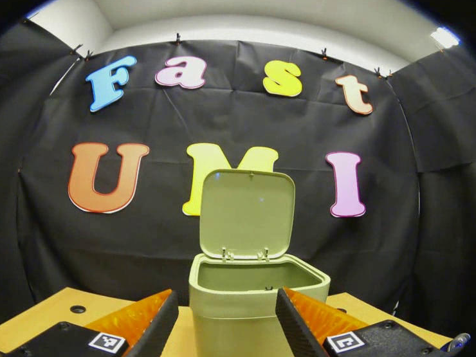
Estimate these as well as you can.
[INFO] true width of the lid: 17.6 cm
